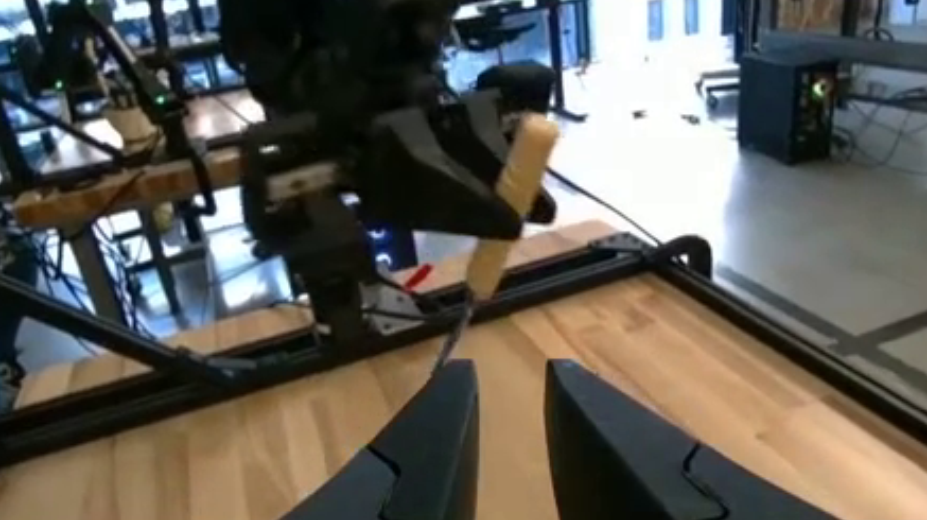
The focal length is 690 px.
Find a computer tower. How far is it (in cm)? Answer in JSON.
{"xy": [788, 77], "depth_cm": 324.7}
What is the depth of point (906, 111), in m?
3.214
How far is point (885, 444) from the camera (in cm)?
52.1
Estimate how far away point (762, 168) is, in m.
3.385
